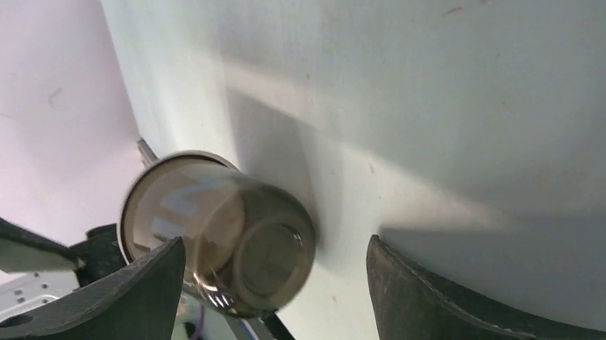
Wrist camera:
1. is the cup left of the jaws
Yes.
